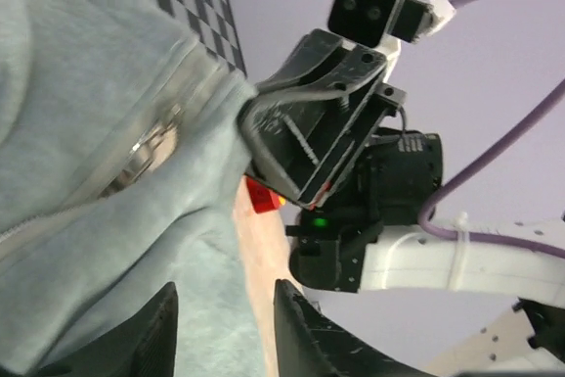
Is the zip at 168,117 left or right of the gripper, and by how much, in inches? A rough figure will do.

left by 1

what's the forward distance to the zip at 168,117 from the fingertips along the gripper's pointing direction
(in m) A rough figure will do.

0.08

